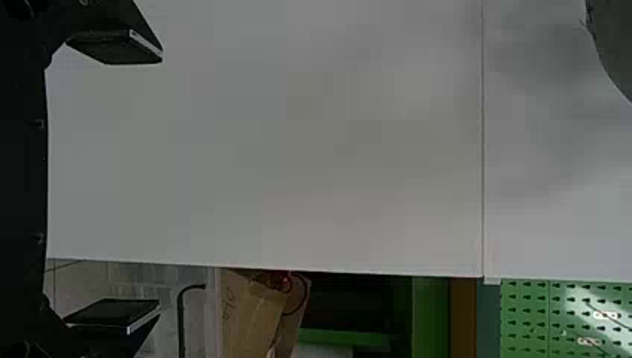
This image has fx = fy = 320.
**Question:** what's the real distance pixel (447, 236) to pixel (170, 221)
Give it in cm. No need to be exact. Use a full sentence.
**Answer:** Taking depth into account, pixel (447, 236) and pixel (170, 221) are 38 centimetres apart.

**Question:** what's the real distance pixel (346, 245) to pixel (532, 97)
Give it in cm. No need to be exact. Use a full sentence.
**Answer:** Taking depth into account, pixel (346, 245) and pixel (532, 97) are 29 centimetres apart.

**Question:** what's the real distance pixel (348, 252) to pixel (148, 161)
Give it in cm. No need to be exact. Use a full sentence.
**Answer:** Taking depth into account, pixel (348, 252) and pixel (148, 161) are 31 centimetres apart.

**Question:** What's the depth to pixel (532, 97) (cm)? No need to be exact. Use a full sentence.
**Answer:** The range from the camera to pixel (532, 97) is 38 centimetres.

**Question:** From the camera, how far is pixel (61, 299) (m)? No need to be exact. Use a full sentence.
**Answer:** Seen from the camera, pixel (61, 299) lies at a depth of 0.69 metres.

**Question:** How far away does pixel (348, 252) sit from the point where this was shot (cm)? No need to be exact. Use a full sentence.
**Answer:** From the lens, pixel (348, 252) is about 42 centimetres away.

